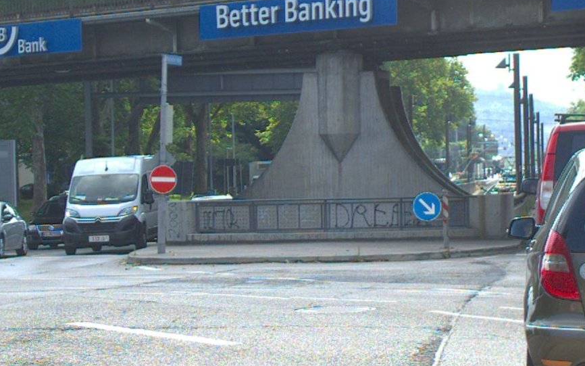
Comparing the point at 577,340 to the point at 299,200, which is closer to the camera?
the point at 577,340

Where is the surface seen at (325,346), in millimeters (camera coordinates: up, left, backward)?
(-1348, -277, -19243)

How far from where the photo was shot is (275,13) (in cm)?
6035

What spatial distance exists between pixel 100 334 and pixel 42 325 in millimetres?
1276

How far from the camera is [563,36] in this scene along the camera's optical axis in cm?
6035

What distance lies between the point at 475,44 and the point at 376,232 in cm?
856

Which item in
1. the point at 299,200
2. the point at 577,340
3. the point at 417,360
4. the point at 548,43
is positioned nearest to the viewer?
the point at 577,340

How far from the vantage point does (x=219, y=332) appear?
68.3ft

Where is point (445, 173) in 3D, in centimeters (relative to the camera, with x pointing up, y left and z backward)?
(24, -394, -5968)

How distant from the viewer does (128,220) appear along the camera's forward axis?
59.0 meters

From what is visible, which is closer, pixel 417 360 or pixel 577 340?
pixel 577 340

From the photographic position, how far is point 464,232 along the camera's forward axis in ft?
163

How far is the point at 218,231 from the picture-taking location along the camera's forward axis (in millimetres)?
57502

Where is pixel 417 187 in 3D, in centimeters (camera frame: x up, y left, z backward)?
(-12, -322, -5970)

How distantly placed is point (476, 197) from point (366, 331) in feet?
127

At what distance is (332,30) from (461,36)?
11.5 feet

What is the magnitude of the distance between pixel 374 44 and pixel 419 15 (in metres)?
4.80

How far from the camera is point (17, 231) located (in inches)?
2282

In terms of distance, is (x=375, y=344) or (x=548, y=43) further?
(x=548, y=43)

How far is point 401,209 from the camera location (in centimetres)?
5605

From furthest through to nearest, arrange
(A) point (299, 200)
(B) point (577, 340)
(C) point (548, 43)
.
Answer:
(C) point (548, 43) > (A) point (299, 200) > (B) point (577, 340)

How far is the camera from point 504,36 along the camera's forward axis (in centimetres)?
6151

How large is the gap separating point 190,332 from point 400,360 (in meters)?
3.26
